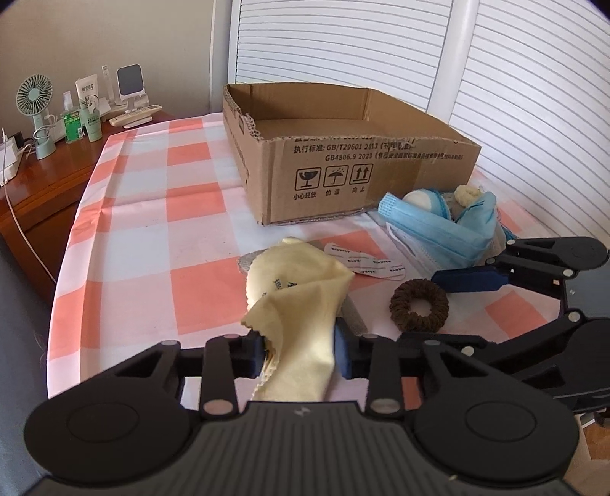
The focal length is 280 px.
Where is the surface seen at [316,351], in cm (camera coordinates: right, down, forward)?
(0.8, 4.8, 13.8)

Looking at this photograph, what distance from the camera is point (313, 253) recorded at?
179 mm

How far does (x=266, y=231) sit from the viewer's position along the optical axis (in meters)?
0.232

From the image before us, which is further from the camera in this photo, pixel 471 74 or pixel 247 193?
pixel 471 74

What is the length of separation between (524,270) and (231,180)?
27.4 centimetres

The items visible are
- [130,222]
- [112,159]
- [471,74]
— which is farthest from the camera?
[471,74]

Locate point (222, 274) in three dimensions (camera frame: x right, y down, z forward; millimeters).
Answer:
(-55, 13, 197)

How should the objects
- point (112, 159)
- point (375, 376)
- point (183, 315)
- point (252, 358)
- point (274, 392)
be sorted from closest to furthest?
point (375, 376) → point (252, 358) → point (274, 392) → point (183, 315) → point (112, 159)

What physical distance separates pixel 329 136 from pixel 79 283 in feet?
0.717

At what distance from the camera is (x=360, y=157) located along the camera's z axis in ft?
0.698

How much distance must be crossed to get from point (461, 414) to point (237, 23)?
108.8cm

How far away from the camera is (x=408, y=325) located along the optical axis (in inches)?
6.56

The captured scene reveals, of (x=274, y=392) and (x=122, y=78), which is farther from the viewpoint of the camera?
(x=122, y=78)

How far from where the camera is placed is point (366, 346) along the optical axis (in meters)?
0.103

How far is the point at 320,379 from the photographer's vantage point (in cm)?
13.3

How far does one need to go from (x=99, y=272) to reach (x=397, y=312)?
21.7 cm

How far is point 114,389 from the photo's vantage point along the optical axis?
0.184ft

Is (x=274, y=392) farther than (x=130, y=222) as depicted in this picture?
No

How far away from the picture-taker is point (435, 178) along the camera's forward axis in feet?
0.856

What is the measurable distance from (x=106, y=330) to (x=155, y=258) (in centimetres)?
6.9

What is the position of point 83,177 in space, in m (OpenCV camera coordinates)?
(-0.399, -0.144, 0.393)

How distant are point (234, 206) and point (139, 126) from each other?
0.501 metres

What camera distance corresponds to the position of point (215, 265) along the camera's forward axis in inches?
7.94
